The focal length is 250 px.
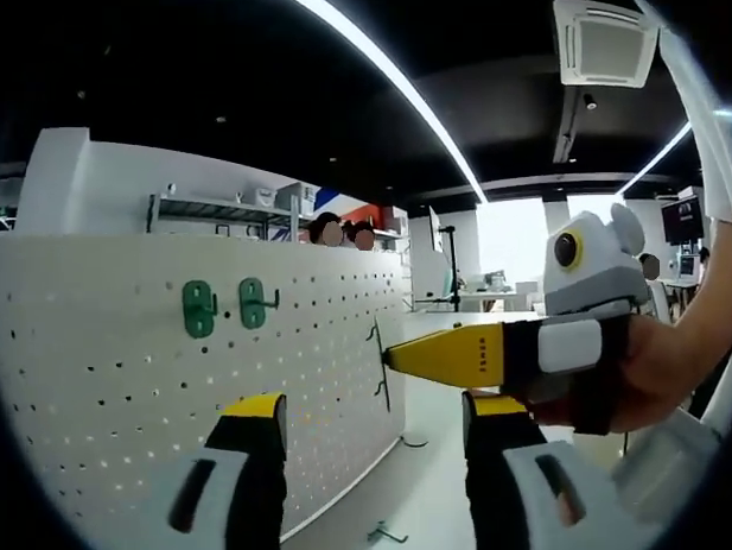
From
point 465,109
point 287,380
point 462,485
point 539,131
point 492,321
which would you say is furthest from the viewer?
point 539,131

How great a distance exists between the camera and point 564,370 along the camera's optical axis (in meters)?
0.072

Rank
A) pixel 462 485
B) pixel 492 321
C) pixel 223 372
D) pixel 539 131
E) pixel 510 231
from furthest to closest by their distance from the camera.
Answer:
pixel 510 231, pixel 539 131, pixel 492 321, pixel 462 485, pixel 223 372

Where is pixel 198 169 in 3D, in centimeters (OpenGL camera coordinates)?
(-187.0, 117.6, -216.1)

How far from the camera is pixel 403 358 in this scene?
92 millimetres

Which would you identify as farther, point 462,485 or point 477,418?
point 462,485

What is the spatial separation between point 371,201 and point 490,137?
2.567 meters

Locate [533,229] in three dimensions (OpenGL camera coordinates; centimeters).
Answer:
(358.4, 98.1, -446.8)

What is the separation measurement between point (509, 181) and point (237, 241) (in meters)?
5.145

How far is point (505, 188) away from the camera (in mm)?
4618

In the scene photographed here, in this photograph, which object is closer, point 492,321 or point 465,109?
point 492,321

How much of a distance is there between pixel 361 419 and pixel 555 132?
165.83 inches

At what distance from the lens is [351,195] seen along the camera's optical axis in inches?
173.39

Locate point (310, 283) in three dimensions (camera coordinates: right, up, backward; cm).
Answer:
(-6.0, -0.9, -26.6)

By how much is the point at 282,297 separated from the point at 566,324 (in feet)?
0.737

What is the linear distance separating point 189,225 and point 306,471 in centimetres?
274.8

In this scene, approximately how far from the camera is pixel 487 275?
11.970 feet

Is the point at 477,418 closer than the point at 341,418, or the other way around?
the point at 477,418

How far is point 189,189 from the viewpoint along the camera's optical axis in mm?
2095

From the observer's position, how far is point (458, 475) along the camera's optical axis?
0.292m

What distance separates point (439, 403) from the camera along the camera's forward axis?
1.847ft

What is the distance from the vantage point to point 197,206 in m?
1.890

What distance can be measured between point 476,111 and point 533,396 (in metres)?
3.344
